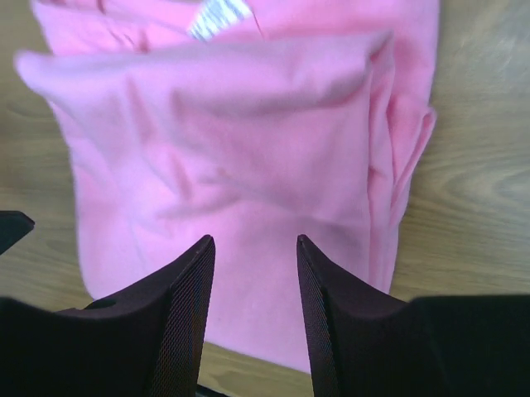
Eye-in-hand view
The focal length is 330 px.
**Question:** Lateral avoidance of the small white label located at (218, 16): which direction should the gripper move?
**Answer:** right

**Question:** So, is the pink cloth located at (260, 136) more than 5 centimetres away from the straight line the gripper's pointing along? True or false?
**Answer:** false

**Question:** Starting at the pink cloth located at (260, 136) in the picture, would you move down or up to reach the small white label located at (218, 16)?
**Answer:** up

